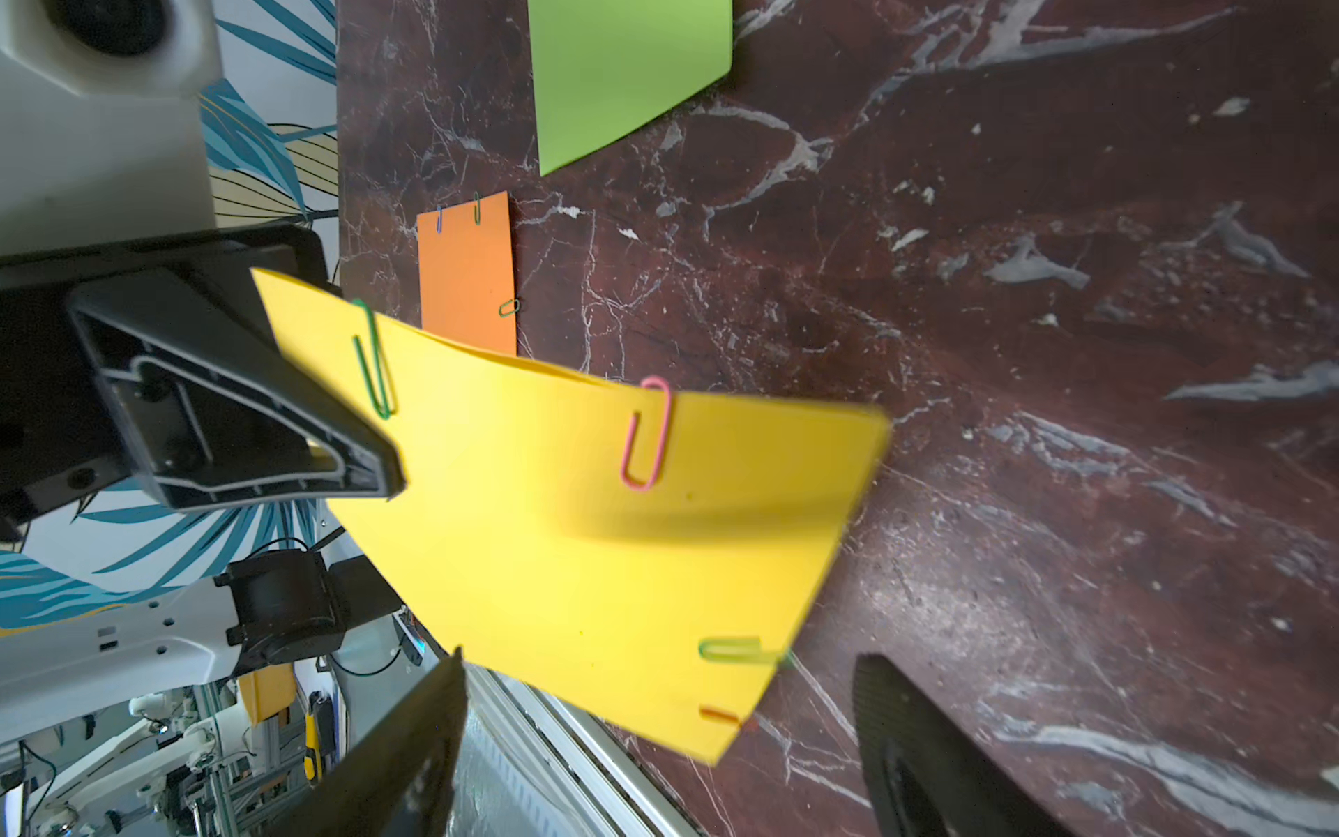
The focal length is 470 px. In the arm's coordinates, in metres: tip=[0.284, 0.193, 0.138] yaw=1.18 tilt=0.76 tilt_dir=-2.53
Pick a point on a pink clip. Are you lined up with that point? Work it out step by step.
Pink clip: pixel (648, 436)
Where the gripper would land if lowered straight down: (735, 619)
Offset right in the picture ≈ -0.005 m
Offset up in the picture ≈ 0.047 m
Picture right, in the arm's axes = (cos(yaw), sin(yaw)) = (cos(1.18), sin(1.18)) = (0.381, 0.925)
Picture up, in the arm's axes = (-sin(yaw), cos(yaw)) = (-0.925, 0.381)
Move = offset right × picture right + offset up × picture up = -0.005 × (0.381, 0.925) + 0.047 × (-0.925, 0.381) = (-0.045, 0.013) m
Goal = tip + move = (0.284, 0.193) + (-0.045, 0.013) = (0.239, 0.206) m
Length of the move = √((-0.045)² + 0.013²) = 0.047 m
Lined up (within 0.02 m)? 0.047 ≥ 0.02, so no
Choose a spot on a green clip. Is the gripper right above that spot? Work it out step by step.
Green clip: pixel (374, 358)
Where the gripper would land if lowered straight down: (735, 619)
Offset right in the picture ≈ -0.065 m
Offset up in the picture ≈ 0.061 m
Picture right, in the arm's axes = (cos(yaw), sin(yaw)) = (cos(1.18), sin(1.18)) = (0.381, 0.925)
Picture up, in the arm's axes = (-sin(yaw), cos(yaw)) = (-0.925, 0.381)
Move = offset right × picture right + offset up × picture up = -0.065 × (0.381, 0.925) + 0.061 × (-0.925, 0.381) = (-0.081, -0.037) m
Goal = tip + move = (0.284, 0.193) + (-0.081, -0.037) = (0.203, 0.156) m
Length of the move = √((-0.081)² + (-0.037)²) = 0.089 m
Lined up (within 0.02 m)? 0.089 ≥ 0.02, so no
